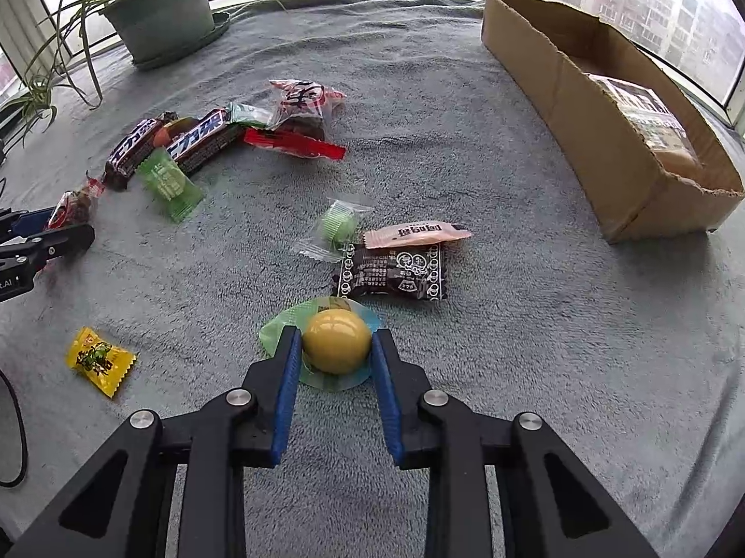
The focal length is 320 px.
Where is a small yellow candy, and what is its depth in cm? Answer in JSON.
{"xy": [337, 337], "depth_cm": 11.2}
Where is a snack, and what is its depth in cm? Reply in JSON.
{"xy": [104, 363], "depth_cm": 13.2}
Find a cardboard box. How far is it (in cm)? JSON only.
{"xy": [547, 45], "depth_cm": 14.1}
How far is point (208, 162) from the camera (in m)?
0.198
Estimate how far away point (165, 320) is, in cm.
14.6
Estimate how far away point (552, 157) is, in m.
0.168
